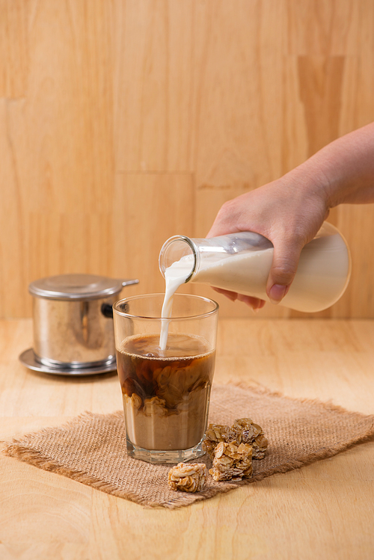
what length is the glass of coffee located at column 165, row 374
Roughly 12.1 cm.
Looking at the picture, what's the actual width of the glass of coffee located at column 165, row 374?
Roughly 6.7 cm.
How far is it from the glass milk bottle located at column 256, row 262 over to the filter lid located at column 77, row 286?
Roughly 23.6 cm.
